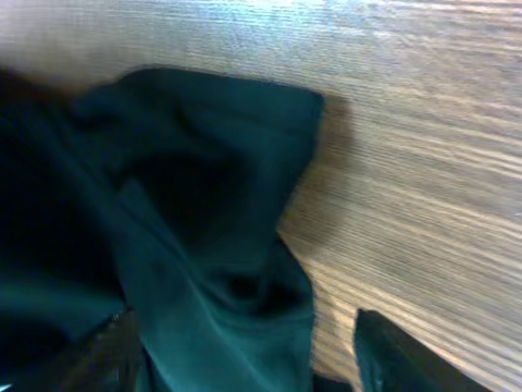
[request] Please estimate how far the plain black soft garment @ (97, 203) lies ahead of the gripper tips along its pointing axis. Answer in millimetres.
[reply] 105
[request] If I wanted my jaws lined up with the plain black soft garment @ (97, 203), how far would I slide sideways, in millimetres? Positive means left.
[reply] +88
